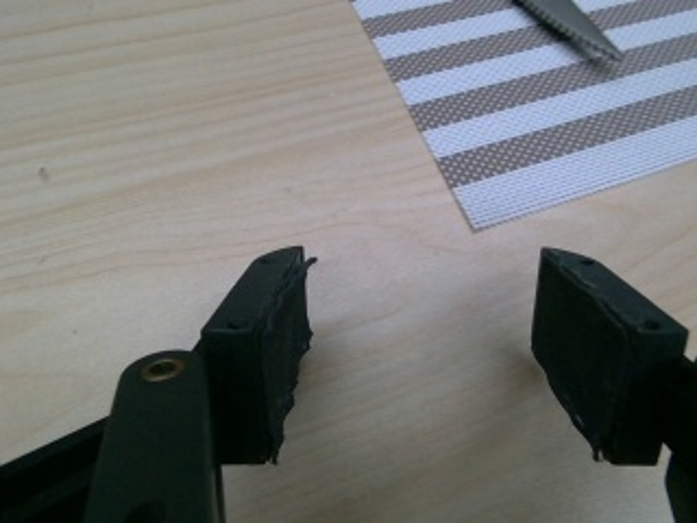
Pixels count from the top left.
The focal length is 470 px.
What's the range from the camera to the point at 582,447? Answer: Approx. 9.7 centimetres.
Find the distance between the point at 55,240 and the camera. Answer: Approx. 12.9 centimetres.
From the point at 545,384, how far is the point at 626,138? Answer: Approx. 8.3 centimetres.
